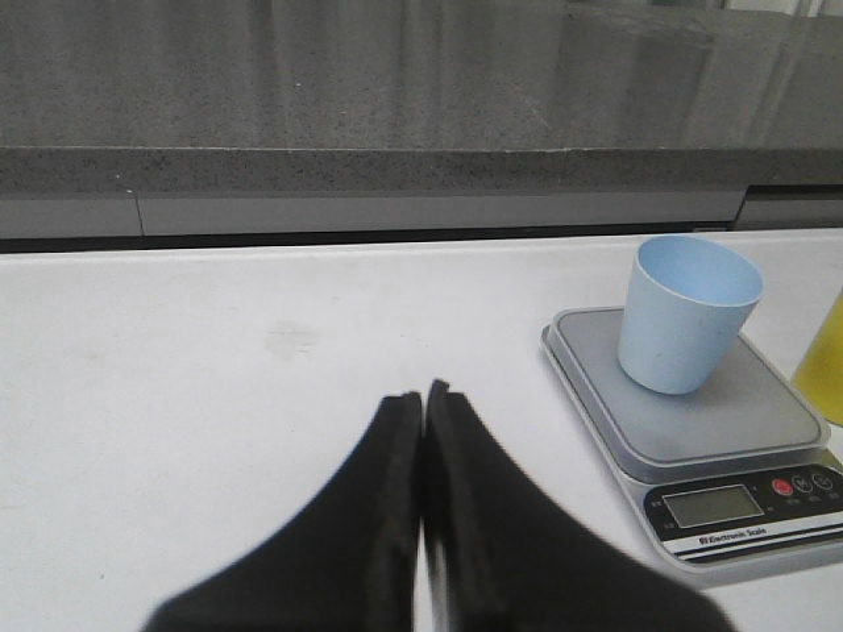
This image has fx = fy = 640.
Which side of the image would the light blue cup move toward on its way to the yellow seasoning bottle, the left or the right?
right

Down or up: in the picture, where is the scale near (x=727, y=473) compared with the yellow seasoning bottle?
down

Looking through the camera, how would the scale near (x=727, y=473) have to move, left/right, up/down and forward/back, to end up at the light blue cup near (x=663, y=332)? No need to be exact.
4 cm to the left / 8 cm up / 0 cm back

